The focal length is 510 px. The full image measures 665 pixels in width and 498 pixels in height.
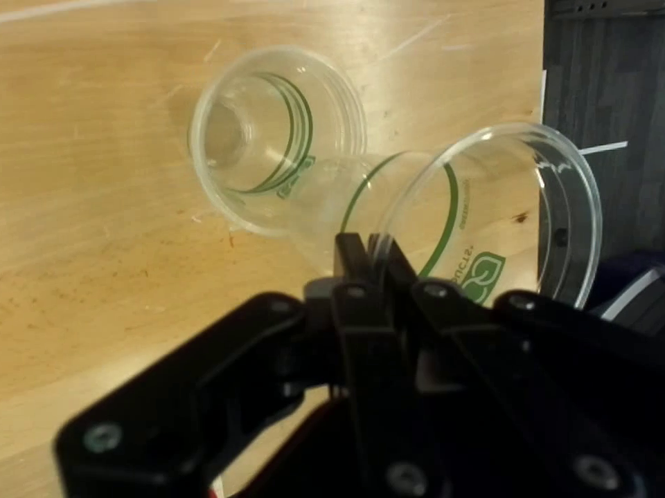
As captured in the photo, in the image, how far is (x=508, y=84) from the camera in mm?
479

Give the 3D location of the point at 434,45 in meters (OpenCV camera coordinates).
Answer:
(0.084, -0.170, 0.427)

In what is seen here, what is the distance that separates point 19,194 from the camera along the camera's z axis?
0.301 m

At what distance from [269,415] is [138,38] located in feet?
0.920

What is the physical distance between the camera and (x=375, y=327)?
0.112 metres

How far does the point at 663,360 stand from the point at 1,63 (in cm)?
33.6

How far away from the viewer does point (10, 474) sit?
13.48 inches

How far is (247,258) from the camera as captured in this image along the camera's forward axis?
0.391 metres

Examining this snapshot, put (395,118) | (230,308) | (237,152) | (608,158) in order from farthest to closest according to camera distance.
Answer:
(608,158)
(395,118)
(230,308)
(237,152)

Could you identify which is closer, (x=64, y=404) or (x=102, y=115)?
(x=102, y=115)

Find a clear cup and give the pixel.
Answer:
(491,201)

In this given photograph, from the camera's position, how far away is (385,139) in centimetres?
42.6

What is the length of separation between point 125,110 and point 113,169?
39 millimetres

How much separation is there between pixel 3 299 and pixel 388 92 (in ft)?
1.053

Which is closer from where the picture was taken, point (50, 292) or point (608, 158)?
point (50, 292)

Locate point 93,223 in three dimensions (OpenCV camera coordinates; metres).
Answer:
(-0.160, -0.017, 0.327)

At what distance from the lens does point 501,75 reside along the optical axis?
47.2 centimetres

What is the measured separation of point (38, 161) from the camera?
30.1 cm
